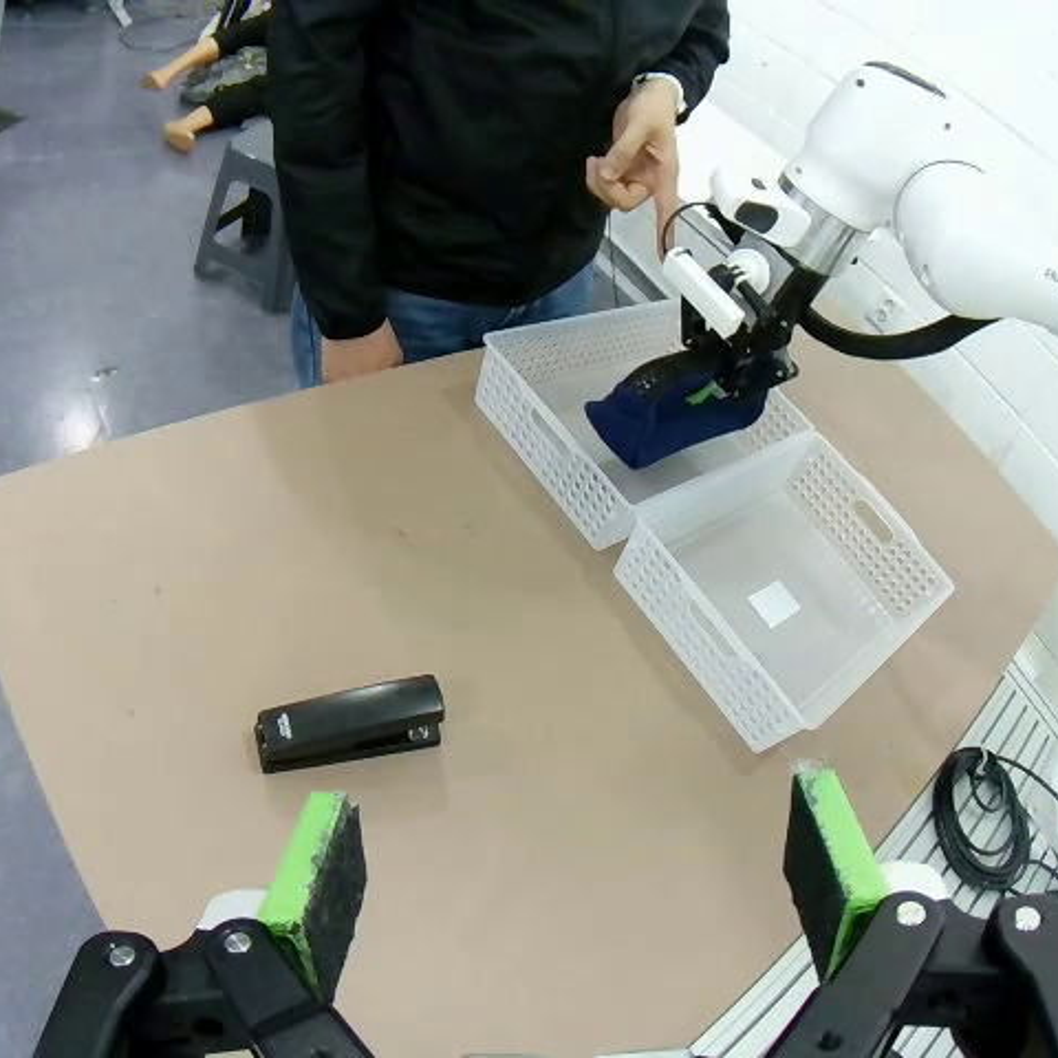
What's the range from the camera to the stapler in centimeters?
Answer:
Approximately 46.5 cm.
The stapler — real length in centimeters?
Answer:
Approximately 11.6 cm.
